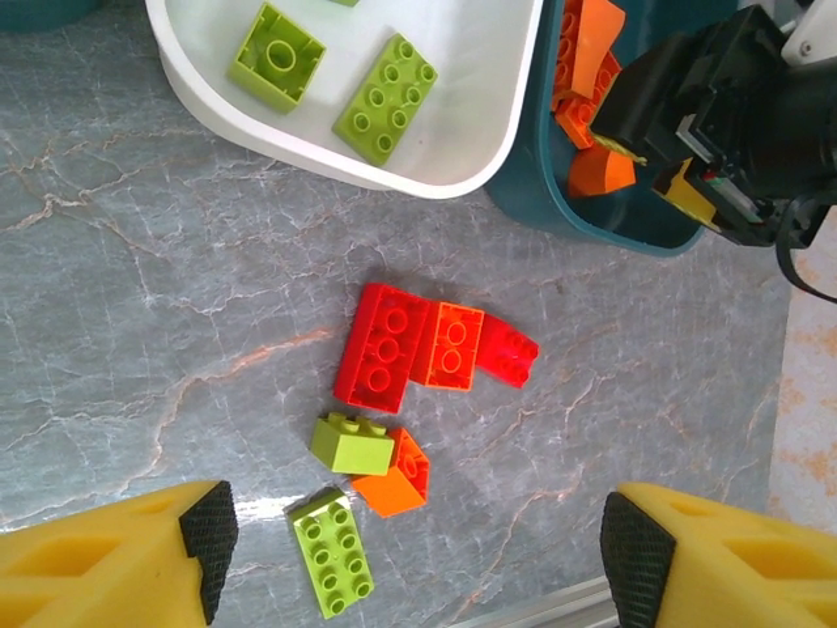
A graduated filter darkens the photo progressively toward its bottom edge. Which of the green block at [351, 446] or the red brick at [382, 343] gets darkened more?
the green block

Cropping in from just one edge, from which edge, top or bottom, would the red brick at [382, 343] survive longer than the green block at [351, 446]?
bottom

